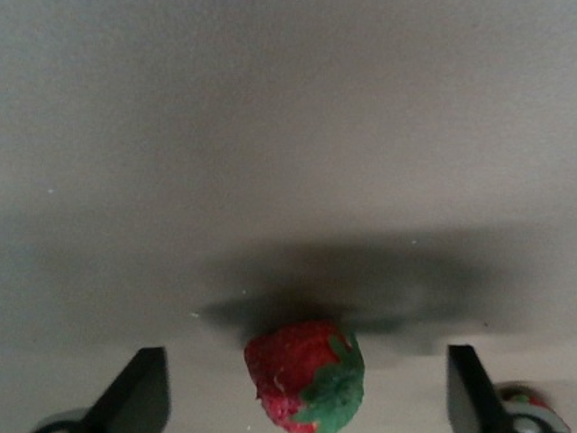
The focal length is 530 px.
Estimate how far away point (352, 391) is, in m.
0.148
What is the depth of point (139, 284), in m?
0.153
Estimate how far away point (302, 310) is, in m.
0.156
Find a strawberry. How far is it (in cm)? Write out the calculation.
Location: (304, 364)
Opposite edges: (259, 398), (363, 364)
Size in the image = √((363 - 259)² + (398 - 364)²) = 109 px
True size ≈ 3.1 cm
Distance from the camera = focal length · true size / size in the image = 530 · 3.1 / 109 = 15.1 cm
